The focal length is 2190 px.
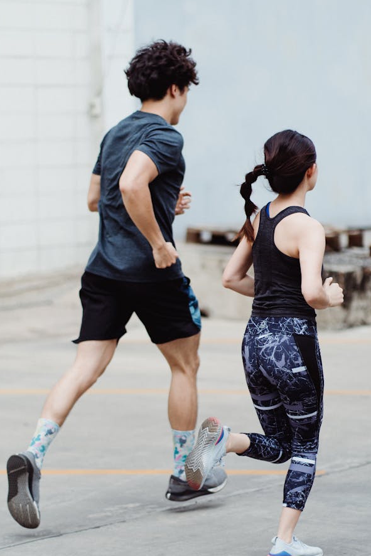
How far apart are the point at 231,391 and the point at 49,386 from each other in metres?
1.22

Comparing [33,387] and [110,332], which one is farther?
[33,387]

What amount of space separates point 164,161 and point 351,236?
11.2 meters

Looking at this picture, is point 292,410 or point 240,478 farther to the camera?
point 240,478

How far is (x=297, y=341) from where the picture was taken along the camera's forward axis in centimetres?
797

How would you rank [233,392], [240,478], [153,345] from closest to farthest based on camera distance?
[240,478] → [233,392] → [153,345]

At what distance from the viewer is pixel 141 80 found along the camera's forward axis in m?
9.31

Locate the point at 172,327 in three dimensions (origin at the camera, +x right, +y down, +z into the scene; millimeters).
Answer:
(-57, 214, 9423)

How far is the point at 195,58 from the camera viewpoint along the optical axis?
20806 mm

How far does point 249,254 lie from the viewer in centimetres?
844

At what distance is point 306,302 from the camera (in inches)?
310

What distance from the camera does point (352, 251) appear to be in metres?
19.7

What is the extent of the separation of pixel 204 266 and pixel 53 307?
157 cm

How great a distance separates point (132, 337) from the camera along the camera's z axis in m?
17.7

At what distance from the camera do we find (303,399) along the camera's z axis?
8.03 metres

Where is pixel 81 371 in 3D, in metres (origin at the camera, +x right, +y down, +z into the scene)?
(-0.44, 0.39, 9.22)

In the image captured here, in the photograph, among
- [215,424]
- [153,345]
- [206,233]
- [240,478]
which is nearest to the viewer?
[215,424]

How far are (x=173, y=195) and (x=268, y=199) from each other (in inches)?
498

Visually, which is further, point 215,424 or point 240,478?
point 240,478

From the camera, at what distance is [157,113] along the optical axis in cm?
944

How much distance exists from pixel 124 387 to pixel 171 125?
461 cm

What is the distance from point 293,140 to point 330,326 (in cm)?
990

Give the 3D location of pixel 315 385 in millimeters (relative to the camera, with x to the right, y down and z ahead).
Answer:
(476, 394, 8028)
